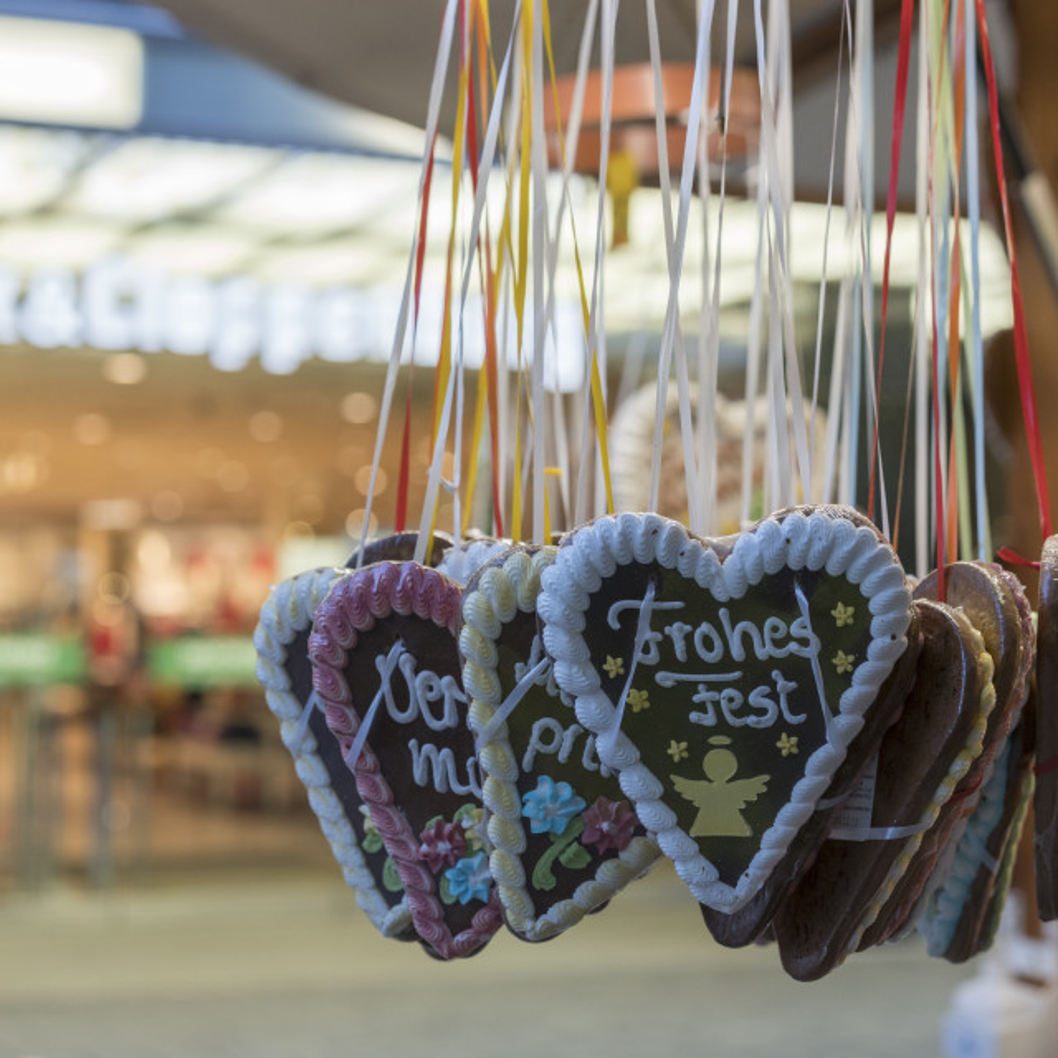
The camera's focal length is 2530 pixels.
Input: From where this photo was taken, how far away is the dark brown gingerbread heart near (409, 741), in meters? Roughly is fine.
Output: Roughly 1.02 meters from the viewpoint.
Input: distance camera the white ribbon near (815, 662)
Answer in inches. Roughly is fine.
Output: That's 36 inches.
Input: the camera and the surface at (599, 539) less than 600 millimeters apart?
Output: nope
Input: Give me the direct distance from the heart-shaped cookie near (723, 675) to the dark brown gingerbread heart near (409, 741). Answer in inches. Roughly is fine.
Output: Looks like 6 inches.
